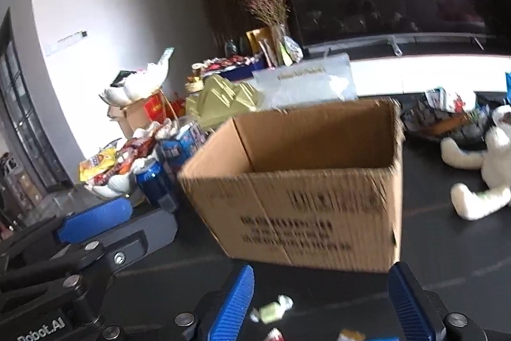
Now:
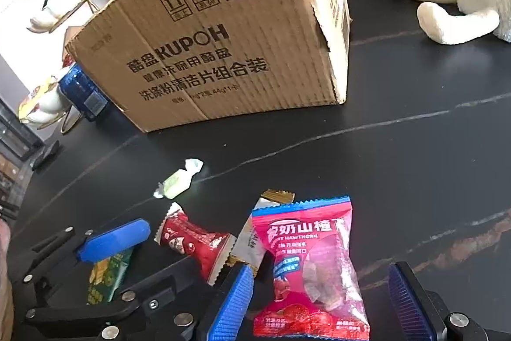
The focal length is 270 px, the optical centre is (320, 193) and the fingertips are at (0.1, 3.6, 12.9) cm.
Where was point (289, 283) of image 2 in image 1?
out of view
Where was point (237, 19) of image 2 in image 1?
[342, 222]
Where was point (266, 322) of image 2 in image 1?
out of view
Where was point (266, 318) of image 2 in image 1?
out of view
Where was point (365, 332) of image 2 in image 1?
out of view
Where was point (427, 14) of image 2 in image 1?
[458, 197]
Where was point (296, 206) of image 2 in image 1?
out of view
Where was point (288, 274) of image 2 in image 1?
out of view
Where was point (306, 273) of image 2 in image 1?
out of view
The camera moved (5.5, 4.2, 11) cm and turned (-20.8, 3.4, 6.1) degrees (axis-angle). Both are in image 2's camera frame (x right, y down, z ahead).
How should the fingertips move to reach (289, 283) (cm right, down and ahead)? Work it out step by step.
Match in image 1: out of view, so can't triangulate
Depth by eye ~ 12.5 cm
Right of the camera ~ -1.5 cm
Down from the camera ~ 4.4 cm
From the fingertips = (right, down, depth) - fingertips = (-1.5, 4.4, 12.5) - (0.1, 3.6, 12.9) = (-1.6, 0.8, -0.4) cm
Would closing now pinch that exact spot? yes
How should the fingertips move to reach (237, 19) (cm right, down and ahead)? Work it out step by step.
Match in image 1: (342, 222)
Lens distortion: too large to triangulate
Depth by eye ~ 13.6 cm
Right of the camera ~ -5.1 cm
Down from the camera ~ -10.7 cm
From the fingertips = (right, down, depth) - fingertips = (-5.1, -10.7, 13.6) - (0.1, 3.6, 12.9) = (-5.2, -14.3, 0.7) cm
Would closing now pinch that exact spot? no
